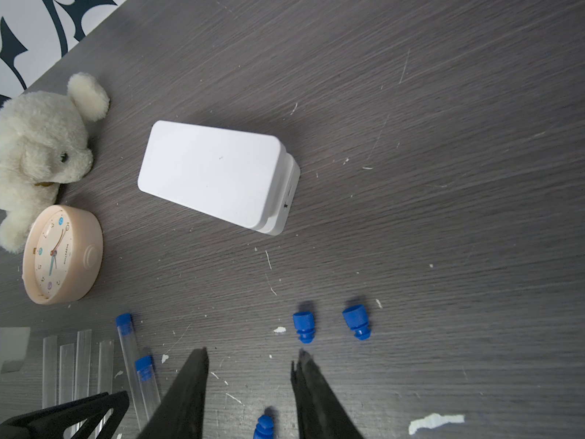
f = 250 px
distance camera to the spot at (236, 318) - 23.1 centimeters
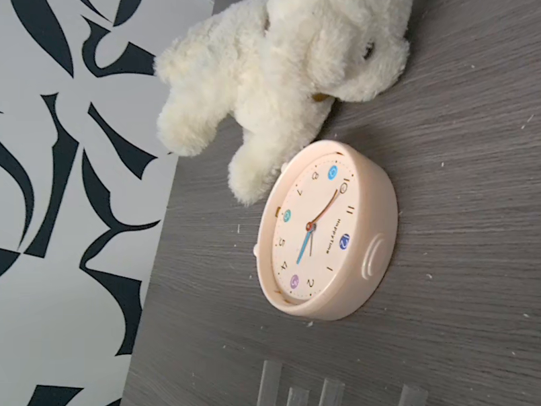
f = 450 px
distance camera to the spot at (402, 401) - 24.9 centimeters
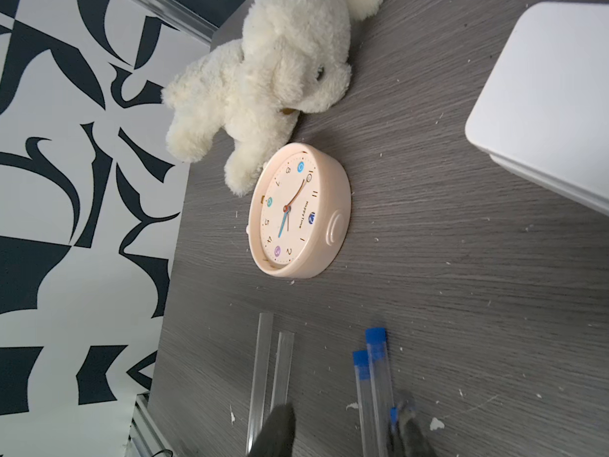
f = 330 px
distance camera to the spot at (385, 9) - 30.8 centimeters
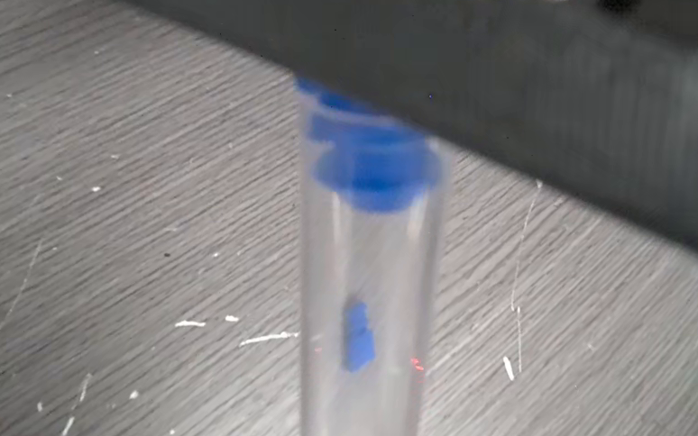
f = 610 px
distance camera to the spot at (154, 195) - 20.2 centimeters
